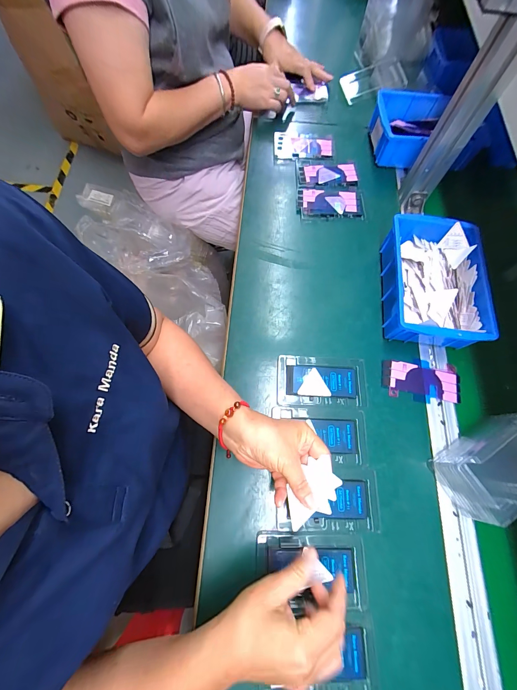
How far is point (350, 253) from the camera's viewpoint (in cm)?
49.1

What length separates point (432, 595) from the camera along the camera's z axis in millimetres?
343

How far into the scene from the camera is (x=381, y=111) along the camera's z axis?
0.55m

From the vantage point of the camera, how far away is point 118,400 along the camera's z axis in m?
0.24

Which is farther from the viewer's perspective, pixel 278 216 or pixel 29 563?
pixel 278 216

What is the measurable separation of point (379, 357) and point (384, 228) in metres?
0.25

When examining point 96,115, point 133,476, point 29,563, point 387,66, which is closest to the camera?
point 29,563

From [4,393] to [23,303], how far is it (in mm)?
62

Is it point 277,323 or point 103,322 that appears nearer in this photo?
point 103,322

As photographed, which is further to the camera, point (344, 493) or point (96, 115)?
point (96, 115)

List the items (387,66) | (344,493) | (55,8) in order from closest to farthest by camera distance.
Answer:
1. (344,493)
2. (55,8)
3. (387,66)

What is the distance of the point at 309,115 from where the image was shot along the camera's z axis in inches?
24.49

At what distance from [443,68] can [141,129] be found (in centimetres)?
65.6

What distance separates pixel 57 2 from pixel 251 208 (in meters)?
0.38

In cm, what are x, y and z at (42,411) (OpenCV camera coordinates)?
(-12.5, 3.9, 16.4)

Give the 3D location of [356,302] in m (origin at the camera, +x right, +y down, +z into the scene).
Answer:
(0.161, -0.070, 0.465)

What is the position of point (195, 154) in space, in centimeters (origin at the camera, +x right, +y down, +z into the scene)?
(-14.7, -44.1, 65.6)

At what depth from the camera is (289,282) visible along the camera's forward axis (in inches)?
18.77

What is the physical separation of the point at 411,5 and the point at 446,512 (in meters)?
1.07

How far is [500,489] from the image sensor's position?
361mm

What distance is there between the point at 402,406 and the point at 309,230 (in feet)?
1.10

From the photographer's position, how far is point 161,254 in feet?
2.52

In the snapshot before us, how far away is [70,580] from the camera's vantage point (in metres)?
0.20
